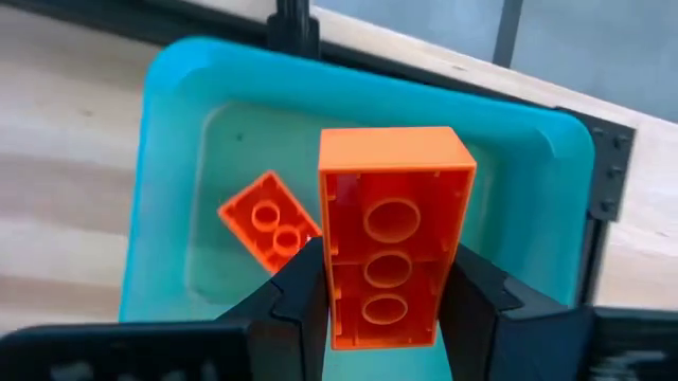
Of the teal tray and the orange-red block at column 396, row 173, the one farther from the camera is the teal tray.
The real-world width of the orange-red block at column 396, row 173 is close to 3 centimetres.
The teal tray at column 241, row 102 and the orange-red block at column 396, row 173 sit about 13 centimetres from each other.
